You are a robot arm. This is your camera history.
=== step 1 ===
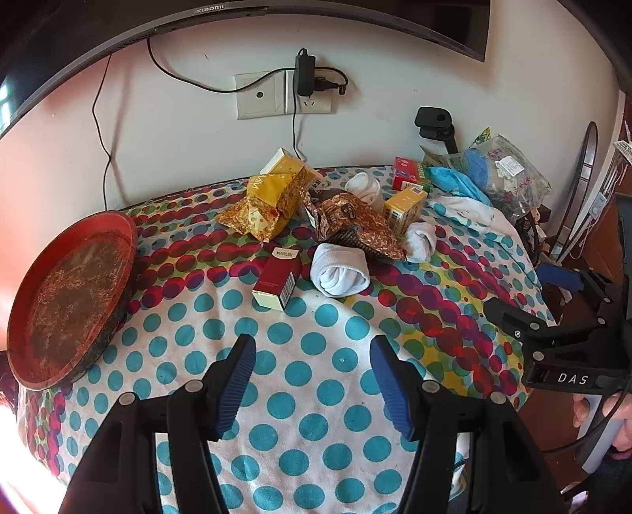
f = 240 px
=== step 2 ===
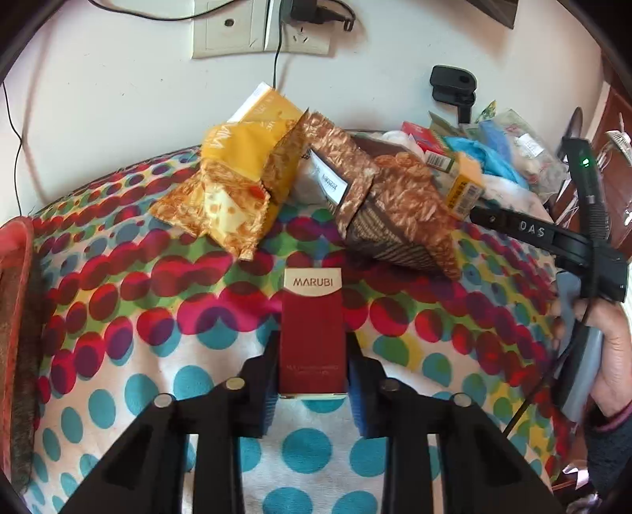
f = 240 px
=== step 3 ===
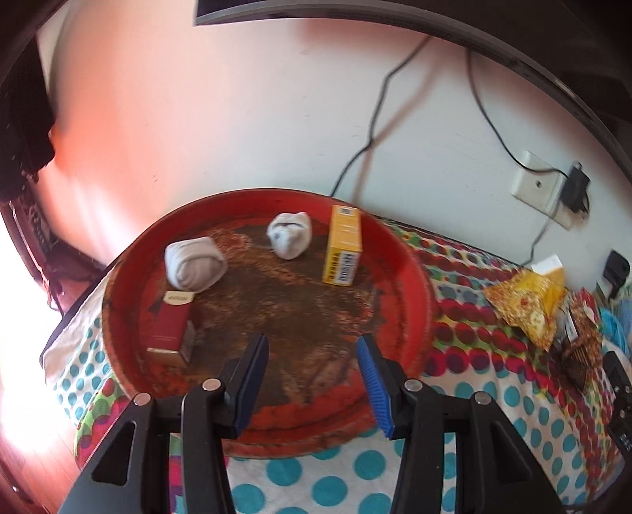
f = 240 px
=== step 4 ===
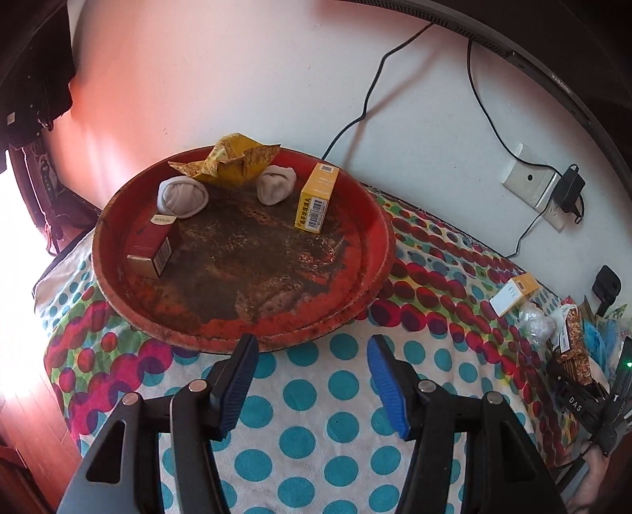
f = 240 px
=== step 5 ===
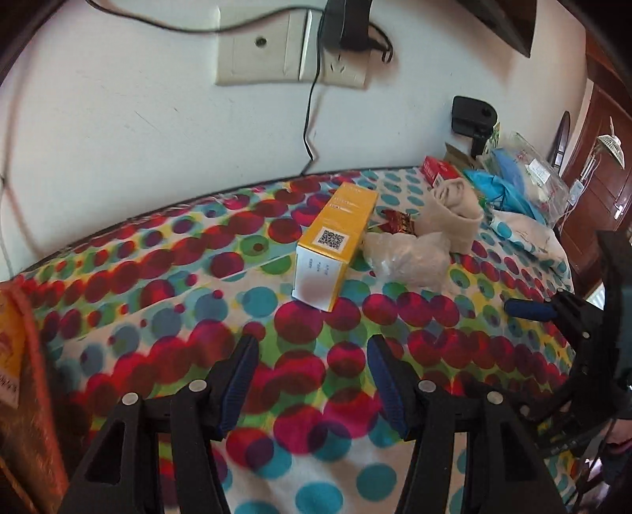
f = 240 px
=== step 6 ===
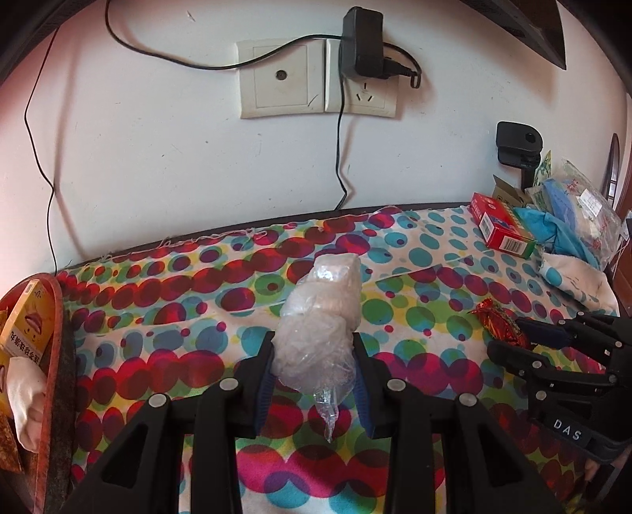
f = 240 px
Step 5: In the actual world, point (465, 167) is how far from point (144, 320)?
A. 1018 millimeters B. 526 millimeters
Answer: B. 526 millimeters
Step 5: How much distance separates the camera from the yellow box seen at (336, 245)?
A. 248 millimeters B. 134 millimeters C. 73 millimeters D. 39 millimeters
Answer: B. 134 millimeters
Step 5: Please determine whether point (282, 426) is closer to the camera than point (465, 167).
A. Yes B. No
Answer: A. Yes
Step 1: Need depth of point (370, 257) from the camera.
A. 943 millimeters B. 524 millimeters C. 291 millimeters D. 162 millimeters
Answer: C. 291 millimeters
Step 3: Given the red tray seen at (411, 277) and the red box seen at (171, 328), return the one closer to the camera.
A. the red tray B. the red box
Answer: B. the red box
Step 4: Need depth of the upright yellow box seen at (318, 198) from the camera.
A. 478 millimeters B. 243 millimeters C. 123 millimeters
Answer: B. 243 millimeters
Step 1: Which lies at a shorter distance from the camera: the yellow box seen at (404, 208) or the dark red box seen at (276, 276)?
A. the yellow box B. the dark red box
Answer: B. the dark red box
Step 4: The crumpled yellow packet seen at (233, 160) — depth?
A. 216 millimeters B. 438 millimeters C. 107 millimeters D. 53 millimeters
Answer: A. 216 millimeters
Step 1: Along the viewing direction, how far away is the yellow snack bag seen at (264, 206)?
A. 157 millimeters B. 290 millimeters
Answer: B. 290 millimeters
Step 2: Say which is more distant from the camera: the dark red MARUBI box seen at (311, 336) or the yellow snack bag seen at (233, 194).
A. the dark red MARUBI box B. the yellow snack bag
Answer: B. the yellow snack bag
